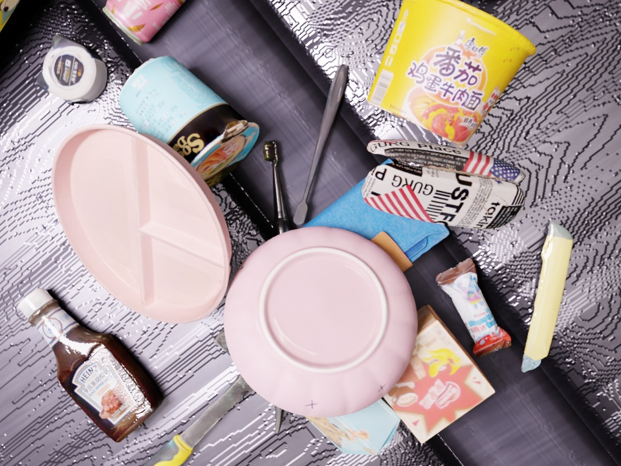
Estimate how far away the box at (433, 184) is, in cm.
60.4
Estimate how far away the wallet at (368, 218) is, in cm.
64.0
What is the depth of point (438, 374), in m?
0.59
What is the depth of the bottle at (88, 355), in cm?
68.5
